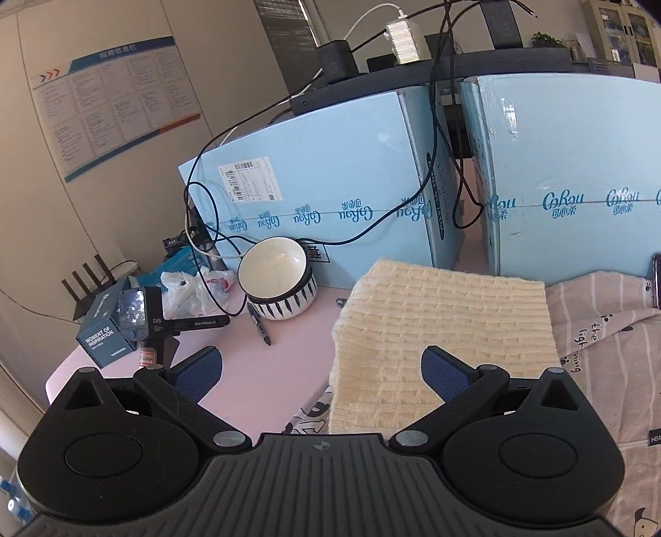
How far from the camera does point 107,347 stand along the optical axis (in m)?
0.52

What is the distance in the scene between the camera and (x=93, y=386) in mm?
65

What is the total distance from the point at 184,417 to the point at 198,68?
2694 mm

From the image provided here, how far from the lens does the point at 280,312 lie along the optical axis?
0.47m

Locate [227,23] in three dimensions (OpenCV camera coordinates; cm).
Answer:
(-92.4, -226.6, 207.7)

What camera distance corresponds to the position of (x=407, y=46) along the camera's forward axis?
0.30 meters

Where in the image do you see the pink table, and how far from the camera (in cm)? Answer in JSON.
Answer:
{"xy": [254, 363], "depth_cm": 43.0}

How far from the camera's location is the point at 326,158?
38.4cm

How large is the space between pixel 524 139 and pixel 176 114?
2312mm

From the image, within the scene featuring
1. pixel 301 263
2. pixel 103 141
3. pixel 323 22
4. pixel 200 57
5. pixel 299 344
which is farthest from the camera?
pixel 323 22

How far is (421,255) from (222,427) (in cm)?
36.8

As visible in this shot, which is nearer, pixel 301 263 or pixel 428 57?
pixel 428 57

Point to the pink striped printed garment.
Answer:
(612, 350)

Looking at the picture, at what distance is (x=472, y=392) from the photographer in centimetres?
7.4

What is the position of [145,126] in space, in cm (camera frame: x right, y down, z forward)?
(-124.9, -98.3, 168.0)

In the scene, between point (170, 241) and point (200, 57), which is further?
point (200, 57)

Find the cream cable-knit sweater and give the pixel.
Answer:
(445, 330)

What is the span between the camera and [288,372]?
0.40 metres

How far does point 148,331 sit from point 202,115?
222.9cm

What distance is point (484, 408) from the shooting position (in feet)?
0.23
